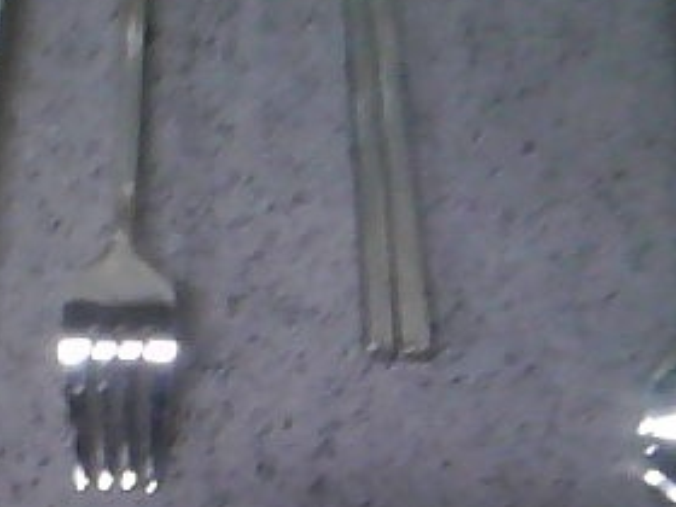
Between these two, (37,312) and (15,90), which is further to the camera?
(15,90)

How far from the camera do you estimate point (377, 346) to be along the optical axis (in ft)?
0.848

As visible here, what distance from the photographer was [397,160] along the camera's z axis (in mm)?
280

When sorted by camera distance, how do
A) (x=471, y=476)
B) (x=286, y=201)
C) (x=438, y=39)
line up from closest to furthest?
(x=471, y=476) → (x=286, y=201) → (x=438, y=39)

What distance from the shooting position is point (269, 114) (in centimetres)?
28.4

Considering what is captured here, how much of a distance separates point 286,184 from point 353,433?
0.200ft

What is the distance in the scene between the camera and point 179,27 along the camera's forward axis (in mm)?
292

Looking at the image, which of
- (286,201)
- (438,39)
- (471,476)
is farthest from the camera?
(438,39)

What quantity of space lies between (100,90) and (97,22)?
0.064 feet

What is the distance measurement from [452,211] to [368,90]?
0.119 ft

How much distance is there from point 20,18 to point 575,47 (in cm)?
13.5

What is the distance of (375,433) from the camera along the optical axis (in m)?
0.251

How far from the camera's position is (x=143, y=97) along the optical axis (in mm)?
283

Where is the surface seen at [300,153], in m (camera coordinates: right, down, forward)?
(-0.009, -0.023, 0.280)

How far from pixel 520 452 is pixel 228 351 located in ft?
0.211

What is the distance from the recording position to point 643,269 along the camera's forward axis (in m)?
0.275

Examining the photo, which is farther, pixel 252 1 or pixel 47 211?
pixel 252 1

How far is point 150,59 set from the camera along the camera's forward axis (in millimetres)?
288

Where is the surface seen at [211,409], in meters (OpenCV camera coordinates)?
(-0.027, 0.033, 0.250)

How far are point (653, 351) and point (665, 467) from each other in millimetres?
26

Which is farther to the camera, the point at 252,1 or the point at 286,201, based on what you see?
the point at 252,1

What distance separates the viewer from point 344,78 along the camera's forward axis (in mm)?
290

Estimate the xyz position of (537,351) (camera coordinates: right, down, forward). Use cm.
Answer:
(4.2, 2.1, 26.4)
